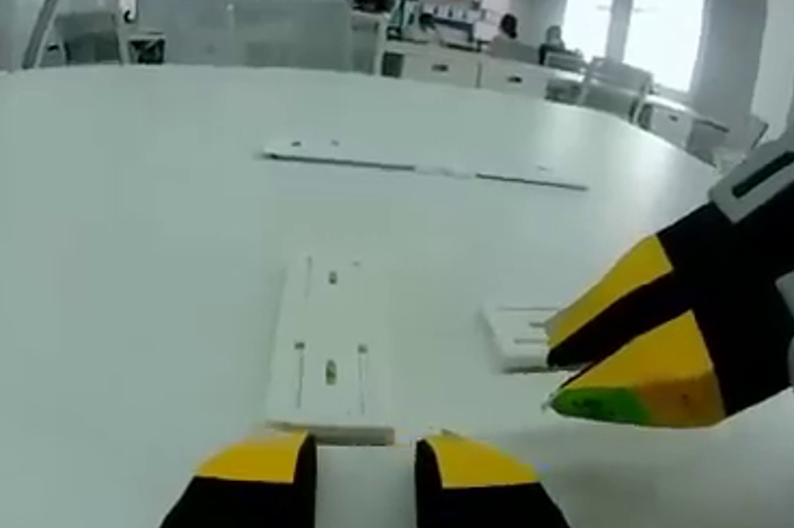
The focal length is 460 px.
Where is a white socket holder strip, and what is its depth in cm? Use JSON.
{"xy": [329, 382], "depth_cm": 14.7}
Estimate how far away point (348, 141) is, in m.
0.415
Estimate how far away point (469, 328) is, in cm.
18.2
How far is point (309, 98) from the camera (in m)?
0.597
